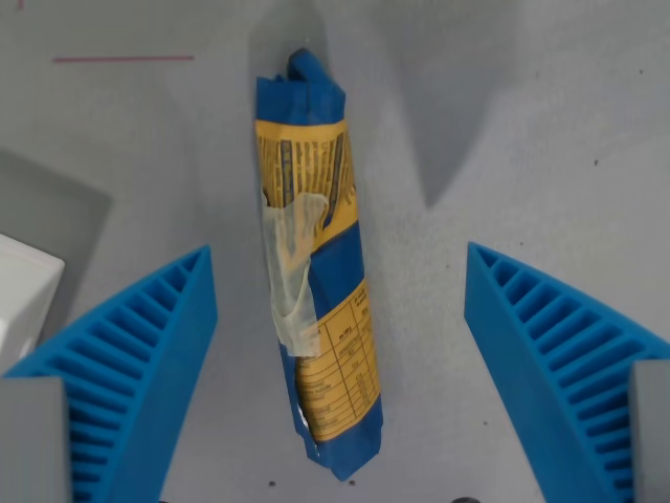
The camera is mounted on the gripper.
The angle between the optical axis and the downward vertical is 25°.
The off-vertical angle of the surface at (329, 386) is 62°.
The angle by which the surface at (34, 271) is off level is 86°.
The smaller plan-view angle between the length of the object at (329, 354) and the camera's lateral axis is 83°.
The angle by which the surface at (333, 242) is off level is 49°.
